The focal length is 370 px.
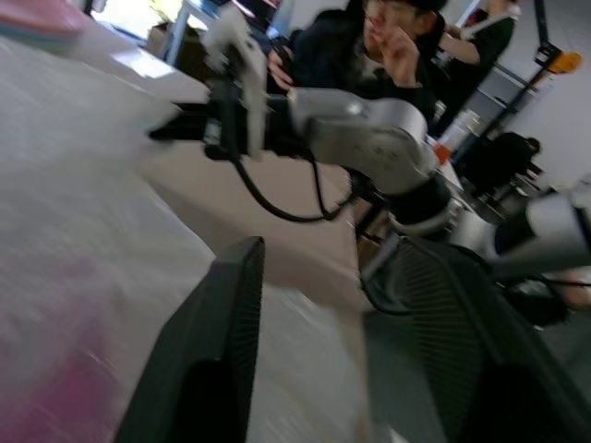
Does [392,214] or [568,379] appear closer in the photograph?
[568,379]

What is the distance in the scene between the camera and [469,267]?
7.6cm

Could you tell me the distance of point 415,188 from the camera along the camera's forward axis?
0.317 metres

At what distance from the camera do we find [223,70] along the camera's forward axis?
0.273 meters

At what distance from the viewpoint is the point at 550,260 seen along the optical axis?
299 millimetres

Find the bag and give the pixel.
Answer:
(75, 277)

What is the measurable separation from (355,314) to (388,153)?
0.161m

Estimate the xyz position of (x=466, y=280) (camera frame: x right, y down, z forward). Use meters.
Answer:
(0.034, 0.011, 0.073)

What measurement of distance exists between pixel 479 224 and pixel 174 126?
0.962ft

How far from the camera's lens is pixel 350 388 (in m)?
0.274

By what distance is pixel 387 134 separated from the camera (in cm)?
28.2

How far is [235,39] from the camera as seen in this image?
0.840 ft

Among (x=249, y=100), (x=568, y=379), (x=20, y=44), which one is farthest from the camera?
(x=20, y=44)

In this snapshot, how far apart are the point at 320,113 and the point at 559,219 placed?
212 millimetres

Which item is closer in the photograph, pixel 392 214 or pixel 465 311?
pixel 465 311

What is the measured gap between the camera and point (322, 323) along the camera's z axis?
0.317m

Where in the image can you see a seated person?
[387, 46]

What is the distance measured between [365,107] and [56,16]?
40.2 centimetres

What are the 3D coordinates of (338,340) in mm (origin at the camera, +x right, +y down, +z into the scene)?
(37, 100, 311)
